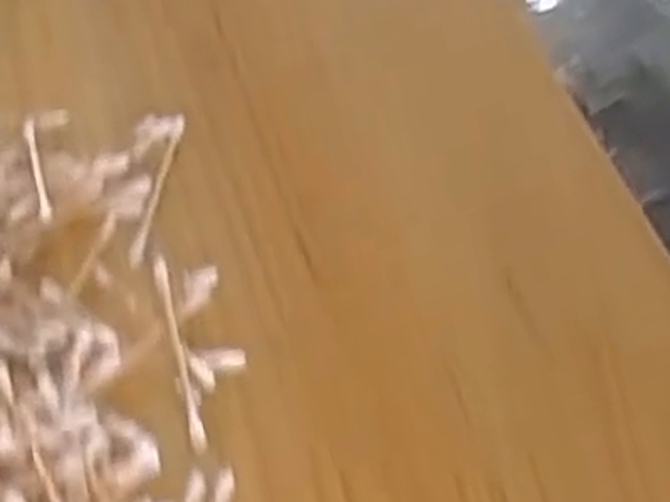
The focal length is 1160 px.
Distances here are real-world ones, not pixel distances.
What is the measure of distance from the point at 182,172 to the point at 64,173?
0.045m

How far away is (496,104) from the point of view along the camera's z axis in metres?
0.533

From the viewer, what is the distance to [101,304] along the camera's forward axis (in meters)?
0.402

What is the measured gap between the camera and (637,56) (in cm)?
91.1

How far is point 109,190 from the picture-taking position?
43.6cm

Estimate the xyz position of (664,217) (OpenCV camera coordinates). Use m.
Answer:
(0.262, -0.027, 0.925)

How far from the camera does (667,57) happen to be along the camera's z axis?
887 mm

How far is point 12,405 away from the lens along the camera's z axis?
371 mm

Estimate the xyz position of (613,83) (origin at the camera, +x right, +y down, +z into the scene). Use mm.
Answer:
(225, -136, 933)

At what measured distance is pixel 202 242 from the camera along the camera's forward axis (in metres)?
0.430

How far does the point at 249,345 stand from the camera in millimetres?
390

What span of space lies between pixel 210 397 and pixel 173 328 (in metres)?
0.030

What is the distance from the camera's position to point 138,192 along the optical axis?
0.436 metres

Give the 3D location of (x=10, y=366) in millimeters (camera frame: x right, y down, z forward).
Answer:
(-107, 38, 385)

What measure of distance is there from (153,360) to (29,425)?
0.044 m

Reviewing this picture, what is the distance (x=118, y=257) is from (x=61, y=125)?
3.24 inches
